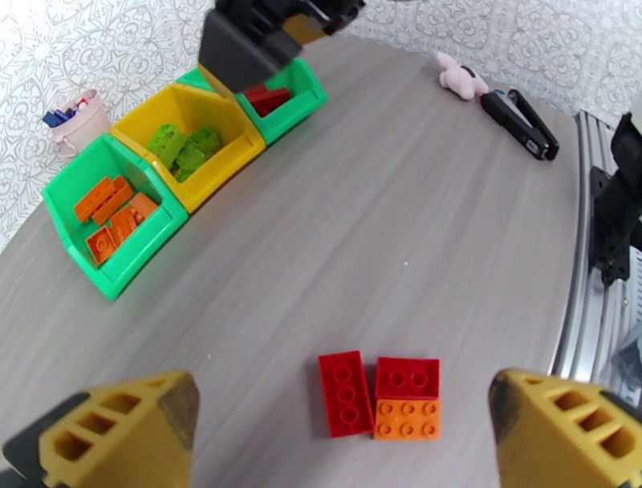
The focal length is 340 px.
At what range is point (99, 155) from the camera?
0.330 m

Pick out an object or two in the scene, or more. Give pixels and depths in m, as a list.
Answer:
- long red brick [346,393]: 0.224 m
- orange brick [407,420]: 0.210 m
- square red brick [407,376]: 0.230 m

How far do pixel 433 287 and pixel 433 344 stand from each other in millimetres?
54

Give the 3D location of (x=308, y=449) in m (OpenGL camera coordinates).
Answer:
(-0.021, -0.164, -0.213)

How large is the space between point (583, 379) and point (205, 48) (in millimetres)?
409

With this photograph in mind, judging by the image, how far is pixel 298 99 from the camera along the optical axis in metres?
0.401

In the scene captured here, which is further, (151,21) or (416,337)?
(151,21)

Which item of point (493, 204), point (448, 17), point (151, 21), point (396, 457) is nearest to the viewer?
point (396, 457)

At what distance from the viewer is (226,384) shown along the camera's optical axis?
24.3 centimetres

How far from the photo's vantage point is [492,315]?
0.901ft

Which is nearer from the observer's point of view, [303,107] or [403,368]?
[403,368]

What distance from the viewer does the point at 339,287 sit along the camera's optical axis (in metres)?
0.296

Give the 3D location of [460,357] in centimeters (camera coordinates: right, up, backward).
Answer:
(10.4, -10.4, -25.3)

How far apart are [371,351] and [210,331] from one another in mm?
139

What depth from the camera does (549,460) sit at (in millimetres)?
52

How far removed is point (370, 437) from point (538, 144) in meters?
0.412

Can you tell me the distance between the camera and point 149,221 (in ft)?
0.940

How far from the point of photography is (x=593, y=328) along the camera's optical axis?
0.256m
